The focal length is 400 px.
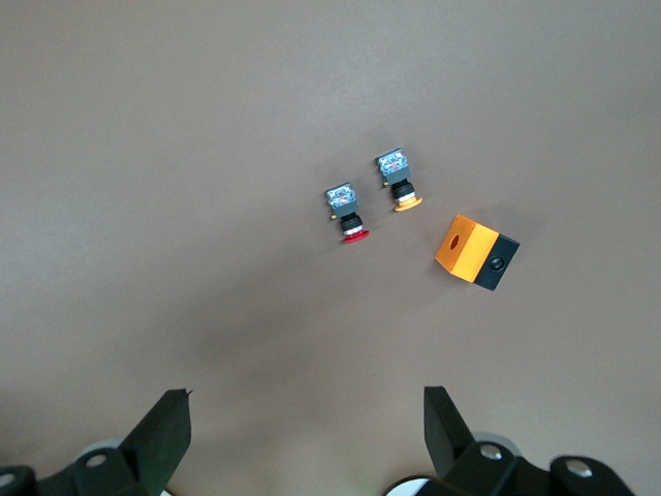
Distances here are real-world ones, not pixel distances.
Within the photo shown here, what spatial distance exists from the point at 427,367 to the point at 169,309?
401 mm

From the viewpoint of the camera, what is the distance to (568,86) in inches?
20.73

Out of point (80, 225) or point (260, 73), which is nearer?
point (260, 73)

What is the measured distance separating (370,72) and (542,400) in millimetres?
575

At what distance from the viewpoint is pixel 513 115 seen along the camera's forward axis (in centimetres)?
53.4

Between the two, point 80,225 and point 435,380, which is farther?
point 435,380

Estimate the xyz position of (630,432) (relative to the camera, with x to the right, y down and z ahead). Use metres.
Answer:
(0.505, 0.310, 0.672)

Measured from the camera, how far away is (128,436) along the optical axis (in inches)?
4.62

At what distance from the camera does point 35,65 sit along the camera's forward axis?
49.5 centimetres

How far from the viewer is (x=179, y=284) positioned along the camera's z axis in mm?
576

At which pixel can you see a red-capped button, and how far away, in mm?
(347, 213), 530 mm

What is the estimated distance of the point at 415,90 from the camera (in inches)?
20.52

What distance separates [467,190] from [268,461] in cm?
53.3

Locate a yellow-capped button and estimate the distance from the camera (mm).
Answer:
(400, 179), 523 mm

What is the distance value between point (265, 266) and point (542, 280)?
0.412 metres

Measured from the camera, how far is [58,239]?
0.552m

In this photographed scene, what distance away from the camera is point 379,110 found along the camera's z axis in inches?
20.70

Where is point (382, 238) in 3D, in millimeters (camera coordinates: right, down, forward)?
(71, -16, 570)

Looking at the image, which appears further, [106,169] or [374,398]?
[374,398]

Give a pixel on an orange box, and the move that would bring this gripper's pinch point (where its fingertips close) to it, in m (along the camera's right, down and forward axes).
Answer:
(473, 251), offset (0.188, -0.057, 0.338)
